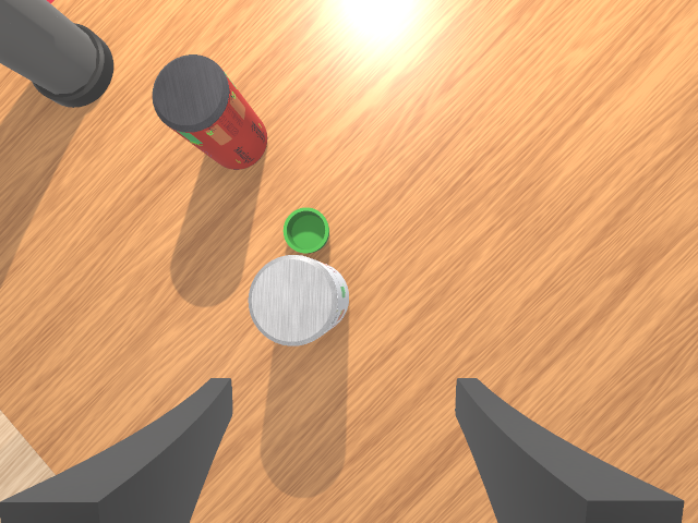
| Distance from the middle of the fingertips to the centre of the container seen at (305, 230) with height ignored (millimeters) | 113 |
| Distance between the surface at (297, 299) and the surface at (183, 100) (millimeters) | 187 |
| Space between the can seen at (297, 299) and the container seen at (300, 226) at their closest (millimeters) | 8 |
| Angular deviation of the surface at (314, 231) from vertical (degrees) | 90 |
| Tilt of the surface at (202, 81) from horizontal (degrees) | 0 |
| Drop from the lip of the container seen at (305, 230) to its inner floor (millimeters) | 17 |
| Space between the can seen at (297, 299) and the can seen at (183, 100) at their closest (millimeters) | 120 |
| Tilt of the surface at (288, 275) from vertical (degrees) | 90 |
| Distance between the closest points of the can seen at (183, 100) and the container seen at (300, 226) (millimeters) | 73 |
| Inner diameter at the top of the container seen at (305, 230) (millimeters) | 40 |
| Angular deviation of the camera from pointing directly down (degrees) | 6 |
